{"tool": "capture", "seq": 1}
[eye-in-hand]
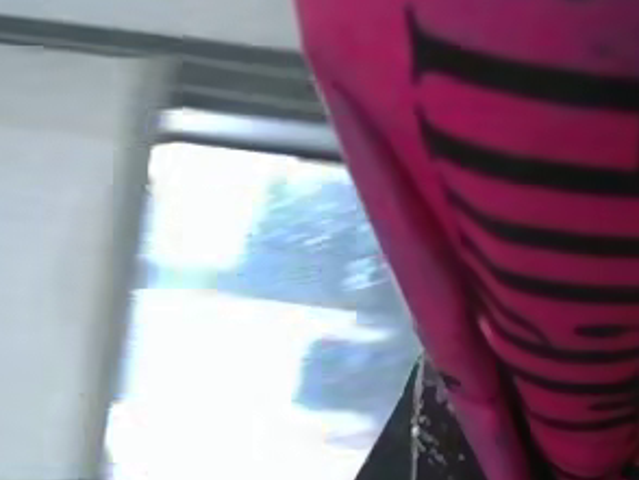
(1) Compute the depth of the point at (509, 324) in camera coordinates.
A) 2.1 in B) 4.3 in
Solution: A) 2.1 in
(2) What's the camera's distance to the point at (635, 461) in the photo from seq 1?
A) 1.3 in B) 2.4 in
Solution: B) 2.4 in
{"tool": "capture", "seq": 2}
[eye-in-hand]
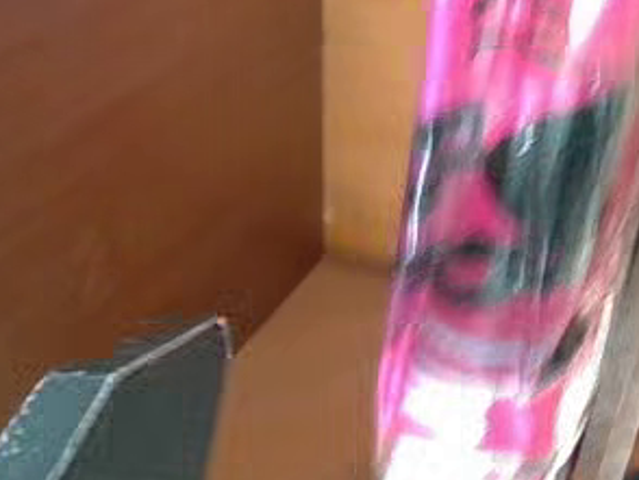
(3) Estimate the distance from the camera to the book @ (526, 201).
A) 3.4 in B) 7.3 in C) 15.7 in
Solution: A) 3.4 in
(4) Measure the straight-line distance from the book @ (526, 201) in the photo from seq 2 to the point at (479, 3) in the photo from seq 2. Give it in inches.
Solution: 0.8 in
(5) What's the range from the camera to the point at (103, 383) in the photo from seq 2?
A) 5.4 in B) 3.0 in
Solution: B) 3.0 in
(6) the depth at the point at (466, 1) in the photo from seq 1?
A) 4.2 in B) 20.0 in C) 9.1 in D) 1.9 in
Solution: D) 1.9 in
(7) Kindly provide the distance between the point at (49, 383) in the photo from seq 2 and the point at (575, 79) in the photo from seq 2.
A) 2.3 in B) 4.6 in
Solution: A) 2.3 in
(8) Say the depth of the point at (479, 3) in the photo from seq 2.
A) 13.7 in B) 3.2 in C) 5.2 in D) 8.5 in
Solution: B) 3.2 in
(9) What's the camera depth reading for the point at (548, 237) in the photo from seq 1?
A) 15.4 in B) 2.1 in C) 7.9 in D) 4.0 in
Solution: B) 2.1 in
